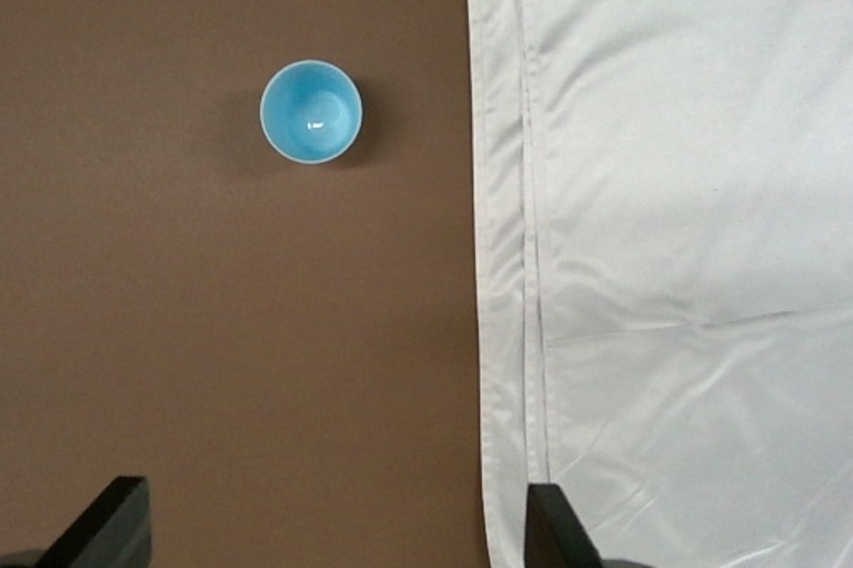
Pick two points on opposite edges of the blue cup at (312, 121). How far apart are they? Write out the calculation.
Physical span ~ 8.5 cm
Opposite edges: (312, 60), (312, 163)
Span in pixels = 163 - 60 = 103 px
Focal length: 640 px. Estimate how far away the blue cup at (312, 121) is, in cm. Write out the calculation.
Distance from the camera = focal length * physical span / span in pixels = 640 * 8.5 / 103 = 52.8 cm
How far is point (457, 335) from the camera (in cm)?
59.0
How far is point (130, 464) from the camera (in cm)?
61.1
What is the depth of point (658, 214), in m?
0.571
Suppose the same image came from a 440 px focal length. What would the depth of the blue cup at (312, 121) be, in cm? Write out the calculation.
Distance from the camera = focal length * physical span / span in pixels = 440 * 8.5 / 103 = 36.3 cm
